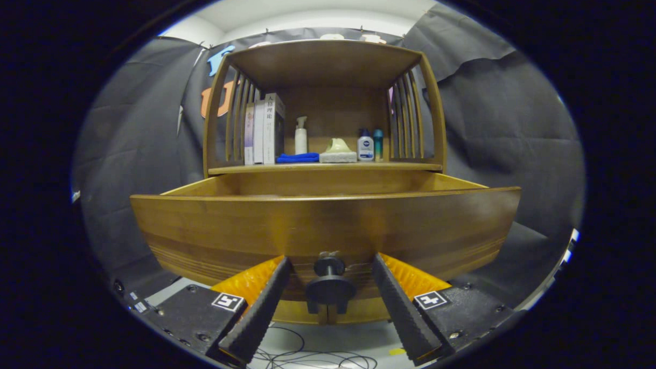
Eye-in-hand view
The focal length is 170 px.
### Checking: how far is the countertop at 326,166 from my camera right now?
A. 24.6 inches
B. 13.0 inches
B

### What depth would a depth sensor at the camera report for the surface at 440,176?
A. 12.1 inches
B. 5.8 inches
A

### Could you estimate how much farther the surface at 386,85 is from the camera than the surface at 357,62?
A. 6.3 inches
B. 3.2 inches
A

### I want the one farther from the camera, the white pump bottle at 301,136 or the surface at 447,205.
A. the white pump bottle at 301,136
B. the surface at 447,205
A

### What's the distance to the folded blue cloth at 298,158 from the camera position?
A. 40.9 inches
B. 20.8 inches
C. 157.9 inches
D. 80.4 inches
B

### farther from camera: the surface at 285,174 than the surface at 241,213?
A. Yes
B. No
A

